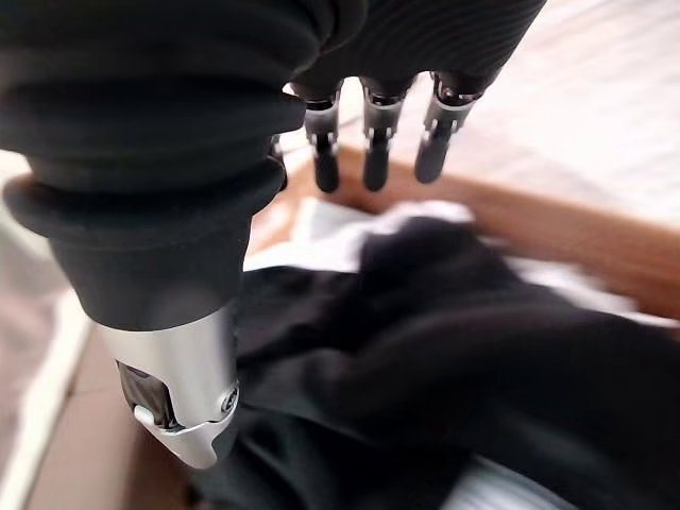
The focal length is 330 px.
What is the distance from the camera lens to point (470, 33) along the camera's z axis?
85 millimetres

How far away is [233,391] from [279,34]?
0.261ft

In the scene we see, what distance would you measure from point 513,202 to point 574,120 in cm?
50.1

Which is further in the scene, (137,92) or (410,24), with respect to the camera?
(410,24)

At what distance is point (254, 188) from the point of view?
0.201 ft

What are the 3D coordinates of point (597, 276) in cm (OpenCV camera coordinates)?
(22.1, 0.5, 27.8)

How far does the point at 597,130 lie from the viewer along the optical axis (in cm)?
60.5

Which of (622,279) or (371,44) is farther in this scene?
(622,279)

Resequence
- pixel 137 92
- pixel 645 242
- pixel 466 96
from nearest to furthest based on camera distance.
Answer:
pixel 137 92 → pixel 466 96 → pixel 645 242

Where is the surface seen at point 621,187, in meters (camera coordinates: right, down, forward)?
(0.455, -0.128, 0.525)

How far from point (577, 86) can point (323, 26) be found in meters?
0.86

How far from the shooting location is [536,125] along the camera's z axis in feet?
2.15

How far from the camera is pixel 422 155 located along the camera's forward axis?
166 mm

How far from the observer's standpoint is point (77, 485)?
235 mm

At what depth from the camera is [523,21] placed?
3.46 inches

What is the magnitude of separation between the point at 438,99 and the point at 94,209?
0.413 feet

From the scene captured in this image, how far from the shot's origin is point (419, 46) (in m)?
0.09

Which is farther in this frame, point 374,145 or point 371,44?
point 374,145

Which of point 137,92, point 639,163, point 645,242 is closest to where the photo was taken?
point 137,92

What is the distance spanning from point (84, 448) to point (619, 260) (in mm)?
428

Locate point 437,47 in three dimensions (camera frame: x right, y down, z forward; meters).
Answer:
(0.029, -0.059, 0.089)

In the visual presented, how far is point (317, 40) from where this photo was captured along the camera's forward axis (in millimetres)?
65

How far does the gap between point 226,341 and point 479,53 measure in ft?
0.33
